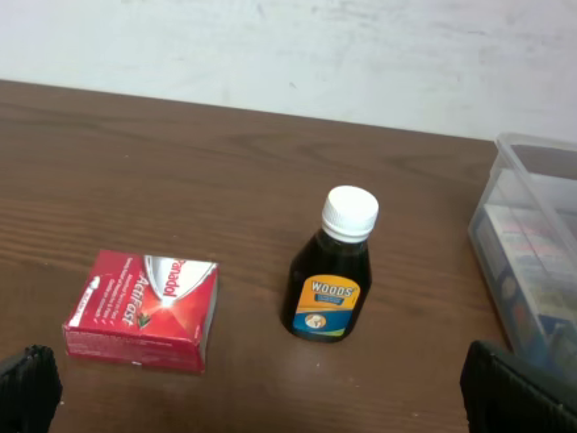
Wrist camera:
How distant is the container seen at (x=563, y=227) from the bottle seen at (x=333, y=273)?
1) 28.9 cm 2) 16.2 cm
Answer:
2
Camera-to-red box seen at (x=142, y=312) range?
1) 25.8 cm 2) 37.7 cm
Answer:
1
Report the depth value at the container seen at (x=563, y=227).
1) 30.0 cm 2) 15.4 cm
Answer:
1
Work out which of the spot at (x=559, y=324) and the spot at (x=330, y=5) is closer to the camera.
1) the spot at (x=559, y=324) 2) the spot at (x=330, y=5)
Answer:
1
